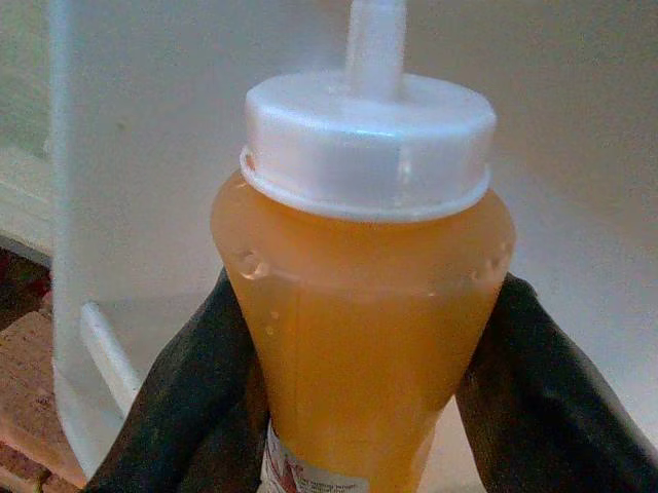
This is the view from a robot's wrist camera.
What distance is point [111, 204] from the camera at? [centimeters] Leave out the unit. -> 14.2
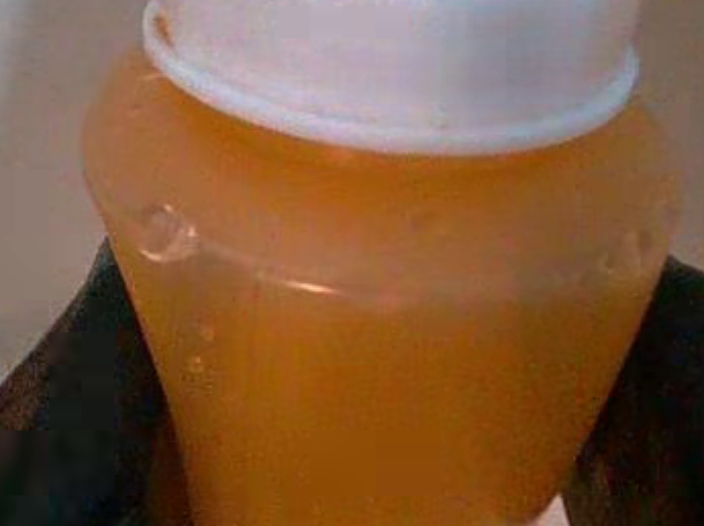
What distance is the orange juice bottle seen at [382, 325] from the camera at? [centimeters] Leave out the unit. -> 5.5
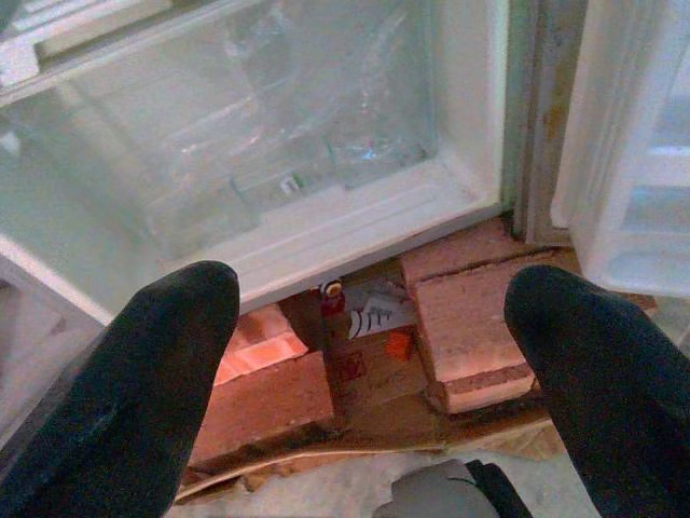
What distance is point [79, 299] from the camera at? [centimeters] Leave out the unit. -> 38.3
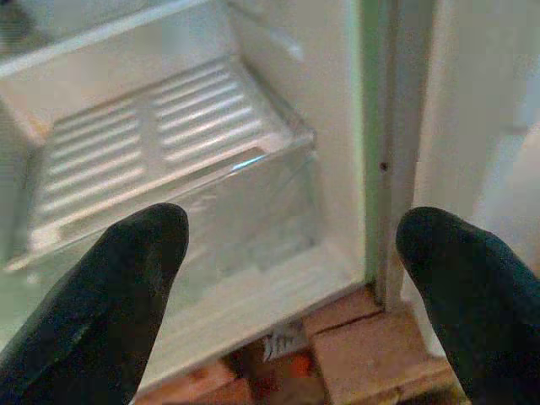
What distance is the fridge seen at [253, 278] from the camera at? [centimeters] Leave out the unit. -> 55.6
